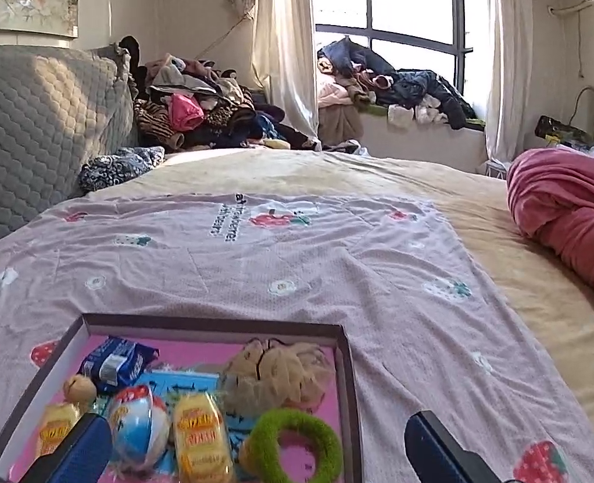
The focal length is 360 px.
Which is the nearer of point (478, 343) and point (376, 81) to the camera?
point (478, 343)

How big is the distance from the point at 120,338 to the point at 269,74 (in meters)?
2.32

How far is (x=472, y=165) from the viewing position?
8.676ft

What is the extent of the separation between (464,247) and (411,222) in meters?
0.14

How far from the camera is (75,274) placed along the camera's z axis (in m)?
0.48

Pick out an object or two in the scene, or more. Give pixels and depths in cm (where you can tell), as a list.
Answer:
- small nut [79, 389]: 25.7 cm
- yellow packet [201, 441]: 22.4 cm
- tray [349, 406]: 28.1 cm
- green ring [296, 455]
- blue wrapper [117, 361]: 29.7 cm
- strawberry-print sheet [380, 278]: 49.5 cm

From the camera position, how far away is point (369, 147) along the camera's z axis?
2645 mm

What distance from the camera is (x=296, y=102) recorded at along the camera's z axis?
227.1 centimetres

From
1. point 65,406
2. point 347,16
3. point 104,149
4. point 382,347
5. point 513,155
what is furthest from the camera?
point 347,16

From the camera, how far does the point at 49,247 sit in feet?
1.87

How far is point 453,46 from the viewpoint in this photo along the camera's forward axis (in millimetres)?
2857

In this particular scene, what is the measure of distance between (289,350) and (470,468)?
0.758 feet

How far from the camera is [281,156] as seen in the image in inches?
55.80

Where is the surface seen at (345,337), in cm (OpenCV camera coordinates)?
(4.9, 9.4, 34.5)

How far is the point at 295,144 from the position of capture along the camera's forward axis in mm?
2096

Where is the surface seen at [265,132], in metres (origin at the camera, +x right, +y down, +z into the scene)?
(-0.156, -0.593, 1.877)

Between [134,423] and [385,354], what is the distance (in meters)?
0.26

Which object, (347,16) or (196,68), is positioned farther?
(347,16)
